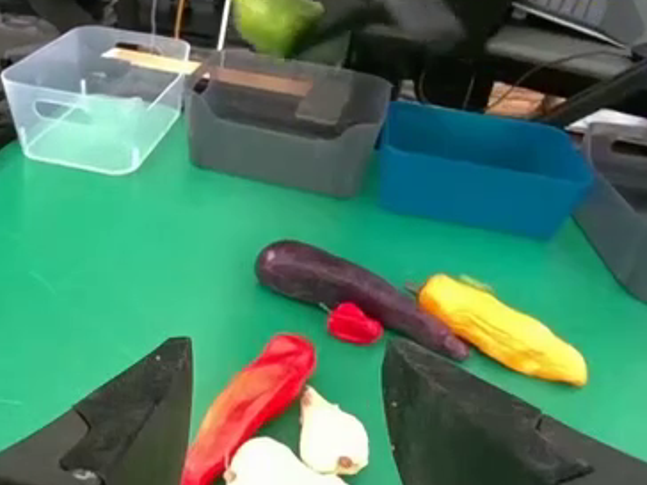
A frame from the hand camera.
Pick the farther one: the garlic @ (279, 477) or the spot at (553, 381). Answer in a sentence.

From the camera's viewpoint, the farther of the garlic @ (279, 477) and the spot at (553, 381) is the spot at (553, 381).

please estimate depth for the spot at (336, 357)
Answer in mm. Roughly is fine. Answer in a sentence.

The estimated depth of the spot at (336, 357) from the camera is 405 millimetres.

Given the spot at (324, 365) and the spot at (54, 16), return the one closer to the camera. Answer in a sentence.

Weighing the spot at (324, 365) against the spot at (54, 16) for camera distance, the nearer is the spot at (324, 365).

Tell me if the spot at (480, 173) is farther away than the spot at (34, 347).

Yes

